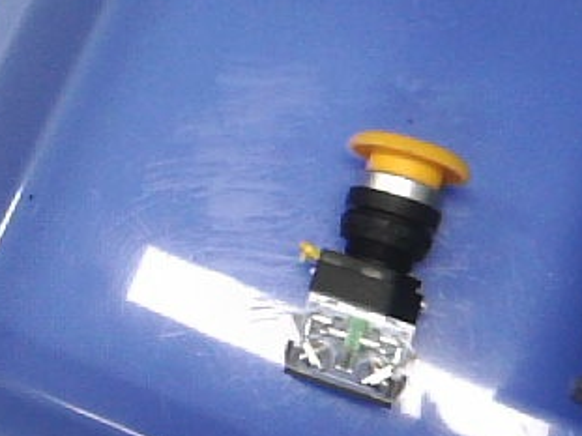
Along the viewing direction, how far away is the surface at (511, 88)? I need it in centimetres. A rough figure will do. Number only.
31

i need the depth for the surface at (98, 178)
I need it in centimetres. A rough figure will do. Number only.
31

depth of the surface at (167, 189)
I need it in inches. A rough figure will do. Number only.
12

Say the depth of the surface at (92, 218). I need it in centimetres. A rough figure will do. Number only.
30

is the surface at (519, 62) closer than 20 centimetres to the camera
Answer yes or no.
no

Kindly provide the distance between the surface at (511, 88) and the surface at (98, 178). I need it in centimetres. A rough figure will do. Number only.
14

